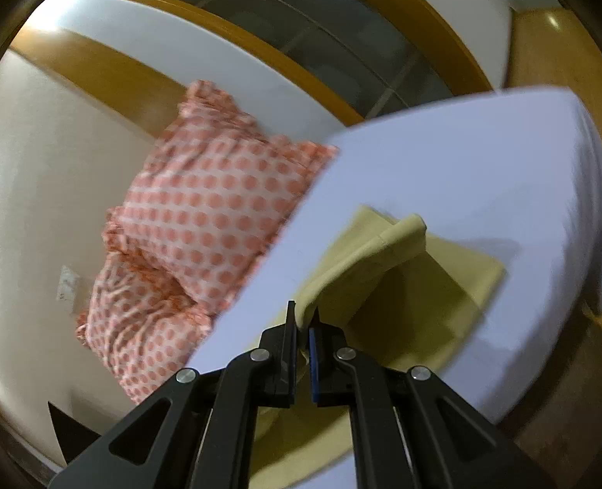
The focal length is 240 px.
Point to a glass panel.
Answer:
(341,45)

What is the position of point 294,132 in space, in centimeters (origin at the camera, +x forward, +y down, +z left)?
(61.6, -31.3, 1.9)

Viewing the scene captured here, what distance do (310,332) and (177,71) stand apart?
28.80 inches

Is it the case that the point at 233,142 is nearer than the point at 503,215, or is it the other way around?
the point at 503,215

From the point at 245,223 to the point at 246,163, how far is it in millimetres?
117

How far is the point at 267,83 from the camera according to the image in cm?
56.1

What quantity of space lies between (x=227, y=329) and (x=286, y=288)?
170mm

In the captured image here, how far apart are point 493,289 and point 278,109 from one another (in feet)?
2.146

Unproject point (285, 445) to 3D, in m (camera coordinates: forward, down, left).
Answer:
(0.141, 0.162, 0.013)

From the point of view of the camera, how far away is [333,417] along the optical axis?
132mm

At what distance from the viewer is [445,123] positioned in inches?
8.34

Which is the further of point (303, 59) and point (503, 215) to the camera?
point (303, 59)

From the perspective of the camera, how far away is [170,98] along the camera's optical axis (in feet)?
1.607

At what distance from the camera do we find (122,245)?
52.1 centimetres

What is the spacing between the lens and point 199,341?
49.7 cm

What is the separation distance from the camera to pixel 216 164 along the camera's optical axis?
17.12 inches

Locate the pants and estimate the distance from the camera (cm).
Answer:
(400, 305), 15.1 cm

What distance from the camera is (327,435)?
124mm
